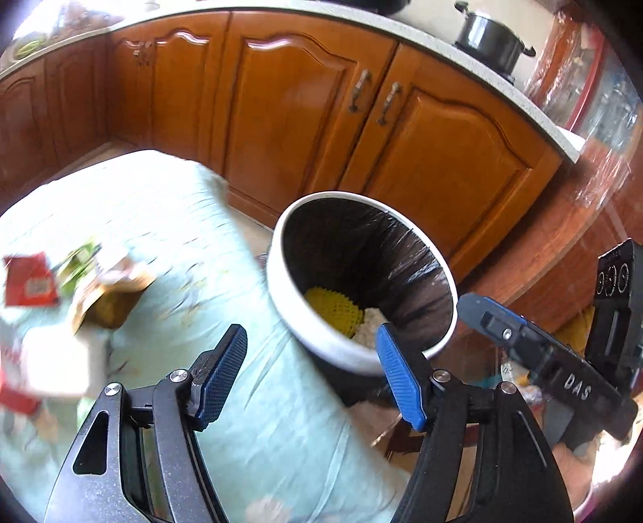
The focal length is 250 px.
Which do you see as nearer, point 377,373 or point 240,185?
point 377,373

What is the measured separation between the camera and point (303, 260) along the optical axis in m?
0.307

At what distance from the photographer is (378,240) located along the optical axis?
1.066 feet

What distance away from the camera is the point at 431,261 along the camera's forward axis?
282 millimetres

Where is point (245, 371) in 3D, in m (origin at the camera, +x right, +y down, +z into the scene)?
(-0.047, 0.078, 0.165)

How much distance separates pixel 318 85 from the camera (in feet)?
1.585

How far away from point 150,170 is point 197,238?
16.2 cm

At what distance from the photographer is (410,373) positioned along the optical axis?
78mm

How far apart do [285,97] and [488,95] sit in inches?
19.27

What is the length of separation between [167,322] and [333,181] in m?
0.576

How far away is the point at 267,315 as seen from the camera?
0.196 m

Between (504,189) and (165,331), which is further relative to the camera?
(504,189)

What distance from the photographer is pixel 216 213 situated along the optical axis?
25.1 cm

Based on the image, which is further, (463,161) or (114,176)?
(463,161)

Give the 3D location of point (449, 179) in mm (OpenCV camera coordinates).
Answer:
(332, -202, 498)

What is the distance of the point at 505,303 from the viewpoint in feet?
1.598

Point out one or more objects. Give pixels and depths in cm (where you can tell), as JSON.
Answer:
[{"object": "brown pouch", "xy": [109, 298], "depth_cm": 12.1}, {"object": "pale green cloth", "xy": [169, 209], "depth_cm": 23.7}, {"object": "white-rimmed bin", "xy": [322, 350], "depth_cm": 17.9}, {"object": "red packet", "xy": [30, 280]}]

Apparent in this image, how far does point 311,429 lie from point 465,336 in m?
0.721
